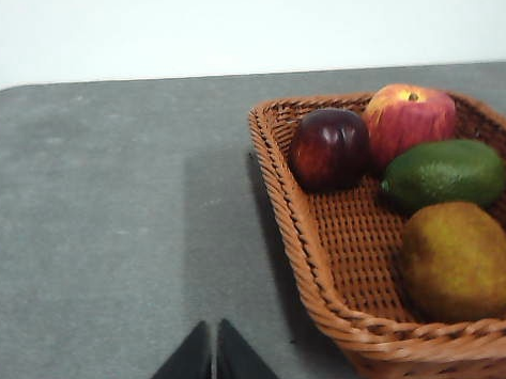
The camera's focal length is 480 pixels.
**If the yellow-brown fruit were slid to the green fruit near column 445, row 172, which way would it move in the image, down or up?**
up

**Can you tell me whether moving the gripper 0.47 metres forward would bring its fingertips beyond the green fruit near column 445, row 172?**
yes

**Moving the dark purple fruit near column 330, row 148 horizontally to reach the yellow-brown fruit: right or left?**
right

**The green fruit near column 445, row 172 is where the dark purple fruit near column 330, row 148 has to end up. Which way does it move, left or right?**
right

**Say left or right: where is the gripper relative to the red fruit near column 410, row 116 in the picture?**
left

